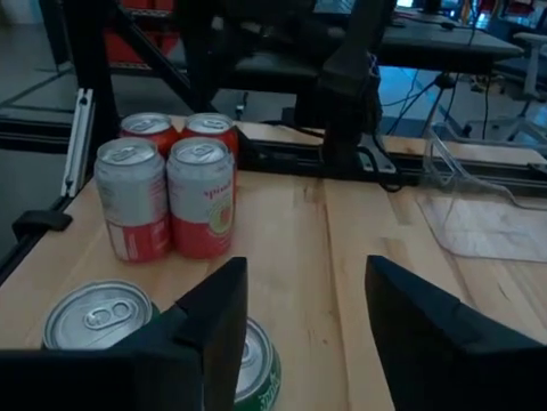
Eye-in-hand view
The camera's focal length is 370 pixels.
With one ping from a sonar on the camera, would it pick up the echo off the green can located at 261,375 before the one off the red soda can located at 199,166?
yes
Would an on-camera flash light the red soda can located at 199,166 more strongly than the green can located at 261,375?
no
